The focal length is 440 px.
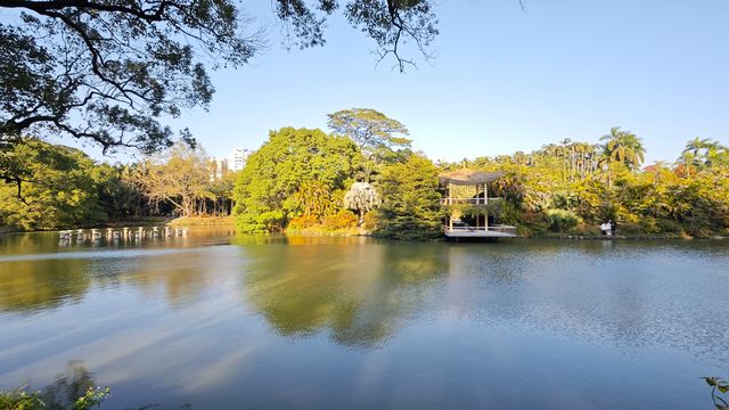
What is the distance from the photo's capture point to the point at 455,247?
21250 mm

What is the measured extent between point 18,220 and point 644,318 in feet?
127

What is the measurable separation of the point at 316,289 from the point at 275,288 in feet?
4.11

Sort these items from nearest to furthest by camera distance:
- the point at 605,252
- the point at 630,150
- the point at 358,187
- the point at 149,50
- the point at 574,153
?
the point at 149,50 → the point at 605,252 → the point at 358,187 → the point at 630,150 → the point at 574,153

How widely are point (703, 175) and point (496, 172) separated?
1521 cm

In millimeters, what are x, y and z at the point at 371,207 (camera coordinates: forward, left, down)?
(29016, -490, 189)

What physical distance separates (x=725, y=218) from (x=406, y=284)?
23636 millimetres

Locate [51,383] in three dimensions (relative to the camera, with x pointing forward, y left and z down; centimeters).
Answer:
(642, 458, 261)

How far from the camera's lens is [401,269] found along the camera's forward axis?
1555 cm

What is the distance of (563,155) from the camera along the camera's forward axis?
50562 mm

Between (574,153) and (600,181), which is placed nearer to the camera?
(600,181)

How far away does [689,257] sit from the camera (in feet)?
57.4

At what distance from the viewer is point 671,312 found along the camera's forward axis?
9828 mm

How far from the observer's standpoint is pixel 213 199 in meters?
46.1

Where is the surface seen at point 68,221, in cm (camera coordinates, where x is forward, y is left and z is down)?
(3500, 2362, 132)

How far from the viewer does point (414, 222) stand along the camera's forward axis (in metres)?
24.2

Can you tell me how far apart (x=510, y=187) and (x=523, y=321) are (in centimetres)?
1881

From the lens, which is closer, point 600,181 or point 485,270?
point 485,270

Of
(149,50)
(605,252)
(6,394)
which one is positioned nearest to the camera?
(6,394)

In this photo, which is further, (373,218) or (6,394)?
(373,218)

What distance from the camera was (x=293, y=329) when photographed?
29.3ft

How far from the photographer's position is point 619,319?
369 inches

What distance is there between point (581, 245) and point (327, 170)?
16.3 metres
